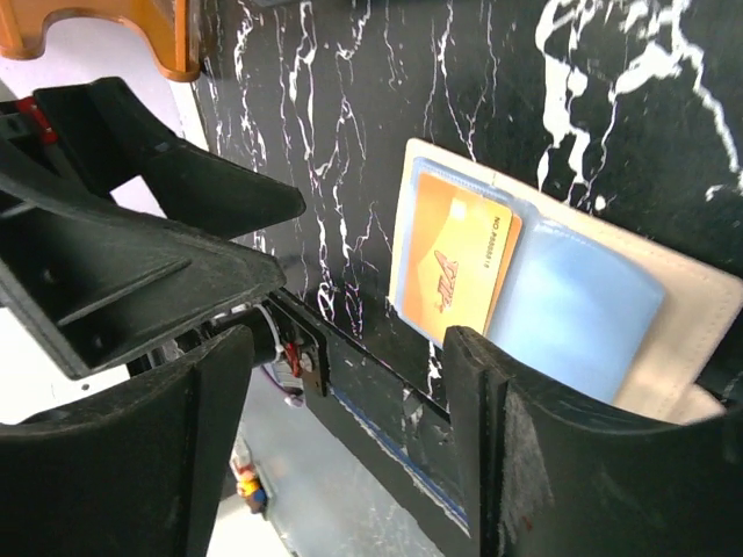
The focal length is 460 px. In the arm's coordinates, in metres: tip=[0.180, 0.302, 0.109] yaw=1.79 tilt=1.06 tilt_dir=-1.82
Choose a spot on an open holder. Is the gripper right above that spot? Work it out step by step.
Open holder: pixel (697, 315)
Going straight down, the gripper lands at: (521, 274)
Error right in the image ≈ 0.064 m
Error up in the image ≈ 0.011 m, after correcting for the viewing angle (in raw pixels, the point is below the landing spot)
Image right, in the arm's axes = (cos(yaw), sin(yaw)) = (cos(1.79), sin(1.79)) = (-0.217, 0.976)
Image up, in the arm's axes = (-sin(yaw), cos(yaw)) = (-0.976, -0.217)
Move = error right × image right + error up × image up = 0.064 × (-0.217, 0.976) + 0.011 × (-0.976, -0.217) = (-0.025, 0.060) m
New position = tip + move = (0.180, 0.302) + (-0.025, 0.060) = (0.155, 0.362) m
Distance to move = √((-0.025)² + 0.060²) = 0.065 m
Lined up (within 0.02 m)? 0.065 ≥ 0.02, so no
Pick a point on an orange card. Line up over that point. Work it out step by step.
Orange card: pixel (455, 273)
Going straight down, the gripper lands at: (521, 274)
Error right in the image ≈ -0.035 m
Error up in the image ≈ -0.013 m
Image right, in the arm's axes = (cos(yaw), sin(yaw)) = (cos(1.79), sin(1.79)) = (-0.217, 0.976)
Image up, in the arm's axes = (-sin(yaw), cos(yaw)) = (-0.976, -0.217)
Move = error right × image right + error up × image up = -0.035 × (-0.217, 0.976) + (-0.013) × (-0.976, -0.217) = (0.020, -0.031) m
New position = tip + move = (0.180, 0.302) + (0.020, -0.031) = (0.200, 0.271) m
Distance to move = √(0.020² + (-0.031)²) = 0.037 m
Already lined up (within 0.02 m)? 0.037 ≥ 0.02, so no
